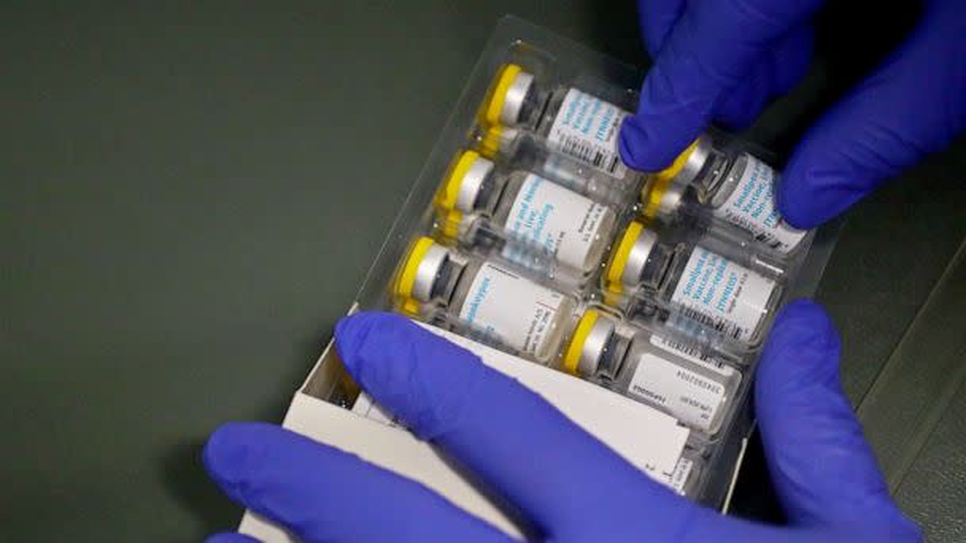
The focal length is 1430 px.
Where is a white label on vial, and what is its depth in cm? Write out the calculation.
Pixel: (723, 294)
Opposite edges: (683, 272), (765, 316)
Size in pixels = √((765 - 683)² + (316 - 272)²) = 93 px
Actual size ≈ 1.9 cm
Distance from the camera = focal length · actual size / size in pixels = 1430 · 1.9 / 93 = 29.2 cm
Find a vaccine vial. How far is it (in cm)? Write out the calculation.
Pixel: (483, 300)
Opposite edges: (399, 269), (566, 332)
Size in pixels = √((566 - 399)² + (332 - 269)²) = 178 px
Actual size ≈ 3.5 cm
Distance from the camera = focal length · actual size / size in pixels = 1430 · 3.5 / 178 = 28.1 cm
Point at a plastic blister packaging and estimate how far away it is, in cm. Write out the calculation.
Pixel: (583, 246)
Opposite edges: (440, 142), (755, 361)
Size in pixels = √((755 - 440)² + (361 - 142)²) = 384 px
Actual size ≈ 8.0 cm
Distance from the camera = focal length · actual size / size in pixels = 1430 · 8.0 / 384 = 29.8 cm
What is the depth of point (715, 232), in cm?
30.7
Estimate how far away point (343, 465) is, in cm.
24.5
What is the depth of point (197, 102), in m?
0.33
